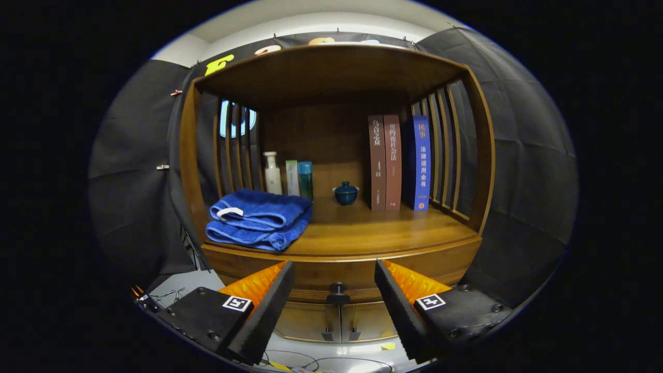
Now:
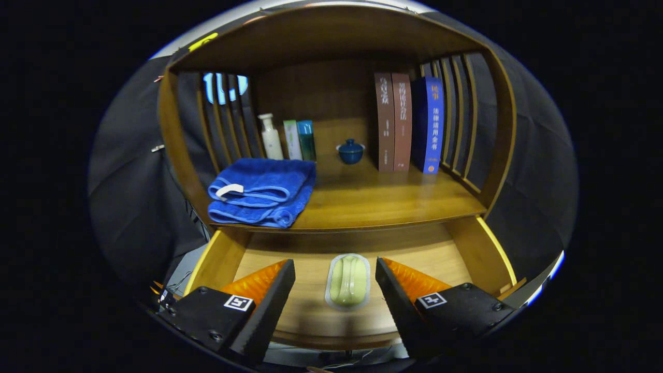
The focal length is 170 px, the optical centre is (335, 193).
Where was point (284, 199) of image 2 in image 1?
[280, 226]
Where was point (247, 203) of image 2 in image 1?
[245, 225]
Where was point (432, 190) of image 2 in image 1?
[423, 224]
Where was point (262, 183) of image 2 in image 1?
[261, 210]
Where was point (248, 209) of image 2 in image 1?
[245, 230]
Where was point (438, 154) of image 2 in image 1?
[427, 191]
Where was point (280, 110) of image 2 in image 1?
[283, 151]
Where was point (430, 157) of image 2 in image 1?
[419, 195]
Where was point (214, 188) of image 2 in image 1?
[216, 209]
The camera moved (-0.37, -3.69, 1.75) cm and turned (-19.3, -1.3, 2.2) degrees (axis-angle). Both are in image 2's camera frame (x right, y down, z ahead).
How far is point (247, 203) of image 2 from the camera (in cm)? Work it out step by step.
In image 1: (245, 225)
Lens distortion: too large to triangulate
Depth by eye ~ 24.0 cm
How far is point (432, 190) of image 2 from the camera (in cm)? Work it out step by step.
In image 1: (423, 224)
Lens distortion: too large to triangulate
Depth by eye ~ 29.7 cm
